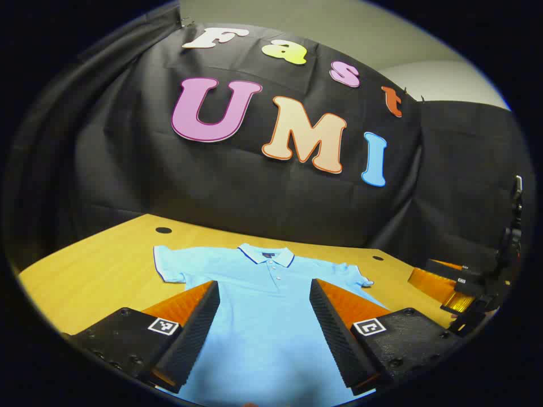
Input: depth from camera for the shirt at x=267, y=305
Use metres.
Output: around 0.268 m
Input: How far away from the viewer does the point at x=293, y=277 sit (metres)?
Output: around 0.389 m
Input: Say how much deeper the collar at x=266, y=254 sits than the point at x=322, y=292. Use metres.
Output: around 0.390 m
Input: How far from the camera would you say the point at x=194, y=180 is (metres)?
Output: around 0.578 m
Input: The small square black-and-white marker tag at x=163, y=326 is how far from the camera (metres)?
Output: around 0.051 m
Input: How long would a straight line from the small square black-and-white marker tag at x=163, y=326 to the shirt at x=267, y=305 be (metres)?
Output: around 0.262 m
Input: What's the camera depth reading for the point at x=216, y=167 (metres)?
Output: around 0.586 m
